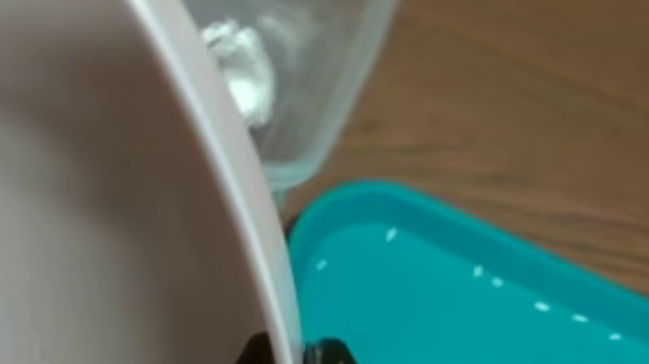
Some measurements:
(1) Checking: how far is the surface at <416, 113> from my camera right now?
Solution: Its depth is about 406 mm.
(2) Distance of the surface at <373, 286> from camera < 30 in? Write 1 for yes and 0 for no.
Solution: 1
